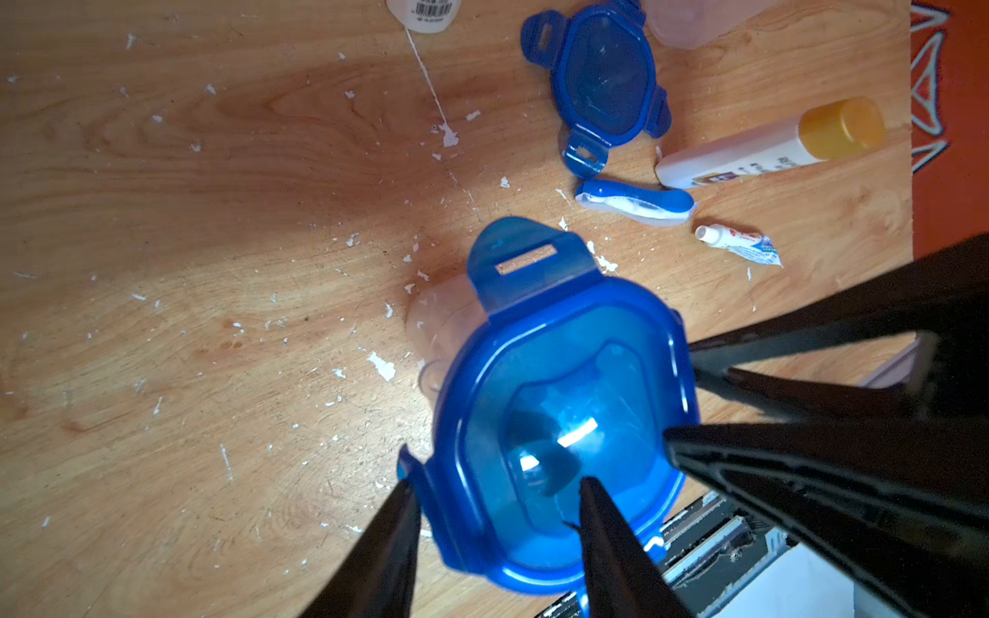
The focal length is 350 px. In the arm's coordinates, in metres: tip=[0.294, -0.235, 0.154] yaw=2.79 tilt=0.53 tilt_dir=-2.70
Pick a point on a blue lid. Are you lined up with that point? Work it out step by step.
Blue lid: pixel (561, 407)
Going straight down, the gripper lands at: (500, 495)
Gap right in the image ≈ 0.016 m
Gap up in the image ≈ 0.022 m
Image right, in the arm's axes = (cos(yaw), sin(yaw)) = (cos(2.79), sin(2.79)) = (-0.939, 0.344)
Image up, in the arm's axes = (-sin(yaw), cos(yaw)) = (-0.344, -0.939)
Move = gap right × image right + gap up × image up = 0.016 × (-0.939, 0.344) + 0.022 × (-0.344, -0.939) = (-0.023, -0.015) m
Goal = tip + move = (0.294, -0.235) + (-0.023, -0.015) = (0.271, -0.250) m
Length of the move = √((-0.023)² + (-0.015)²) = 0.027 m
Lined up (within 0.02 m)? 0.027 ≥ 0.02, so no
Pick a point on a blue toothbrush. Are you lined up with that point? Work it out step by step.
Blue toothbrush: pixel (637, 201)
Going straight down, the gripper lands at: (500, 495)
Gap right in the image ≈ 0.158 m
Gap up in the image ≈ 0.101 m
Image right, in the arm's axes = (cos(yaw), sin(yaw)) = (cos(2.79), sin(2.79)) = (-0.939, 0.344)
Image up, in the arm's axes = (-sin(yaw), cos(yaw)) = (-0.344, -0.939)
Move = gap right × image right + gap up × image up = 0.158 × (-0.939, 0.344) + 0.101 × (-0.344, -0.939) = (-0.183, -0.040) m
Goal = tip + move = (0.294, -0.235) + (-0.183, -0.040) = (0.111, -0.275) m
Length of the move = √((-0.183)² + (-0.040)²) = 0.187 m
Lined up (within 0.02 m)? 0.187 ≥ 0.02, so no
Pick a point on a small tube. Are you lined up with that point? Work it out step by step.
Small tube: pixel (738, 246)
Going straight down, the gripper lands at: (500, 495)
Gap right in the image ≈ 0.266 m
Gap up in the image ≈ 0.072 m
Image right, in the arm's axes = (cos(yaw), sin(yaw)) = (cos(2.79), sin(2.79)) = (-0.939, 0.344)
Image up, in the arm's axes = (-sin(yaw), cos(yaw)) = (-0.344, -0.939)
Move = gap right × image right + gap up × image up = 0.266 × (-0.939, 0.344) + 0.072 × (-0.344, -0.939) = (-0.275, 0.024) m
Goal = tip + move = (0.294, -0.235) + (-0.275, 0.024) = (0.019, -0.211) m
Length of the move = √((-0.275)² + 0.024²) = 0.276 m
Lined up (within 0.02 m)? 0.276 ≥ 0.02, so no
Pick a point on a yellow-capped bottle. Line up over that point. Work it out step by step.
Yellow-capped bottle: pixel (765, 143)
Going straight down, the gripper lands at: (500, 495)
Gap right in the image ≈ 0.184 m
Gap up in the image ≈ 0.123 m
Image right, in the arm's axes = (cos(yaw), sin(yaw)) = (cos(2.79), sin(2.79)) = (-0.939, 0.344)
Image up, in the arm's axes = (-sin(yaw), cos(yaw)) = (-0.344, -0.939)
Move = gap right × image right + gap up × image up = 0.184 × (-0.939, 0.344) + 0.123 × (-0.344, -0.939) = (-0.215, -0.052) m
Goal = tip + move = (0.294, -0.235) + (-0.215, -0.052) = (0.079, -0.287) m
Length of the move = √((-0.215)² + (-0.052)²) = 0.221 m
Lined up before the move (within 0.02 m)? 0.221 ≥ 0.02, so no
